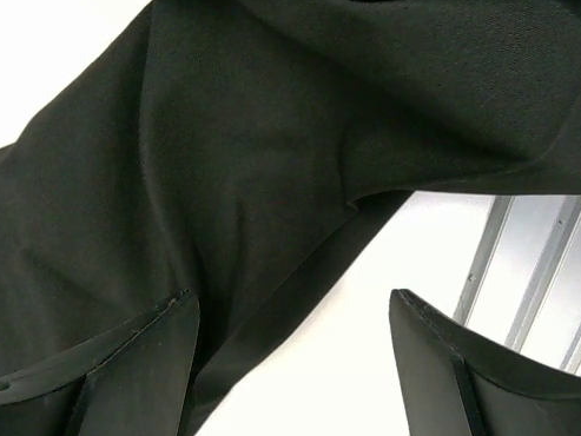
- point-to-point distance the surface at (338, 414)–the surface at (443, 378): 4.9 inches
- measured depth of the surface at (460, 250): 6.8 inches
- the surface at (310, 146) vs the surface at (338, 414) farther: the surface at (338, 414)
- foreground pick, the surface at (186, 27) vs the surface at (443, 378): the surface at (443, 378)
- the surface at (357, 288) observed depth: 7.1 inches
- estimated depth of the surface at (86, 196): 6.3 inches
